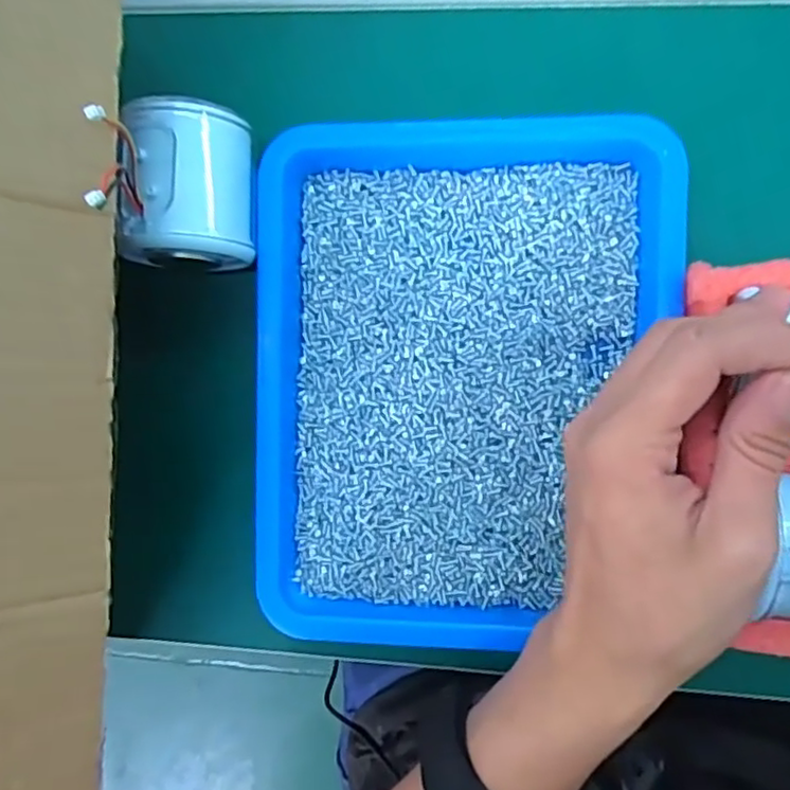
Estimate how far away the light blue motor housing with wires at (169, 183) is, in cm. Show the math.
Opposite edges: (159, 96), (159, 264)
True span ~ 7.0 cm
Span in pixels = 264 - 96 = 168 px
Focal length ~ 670 px
Depth = focal length * true span / span in pixels = 670 * 7.0 / 168 = 27.9 cm
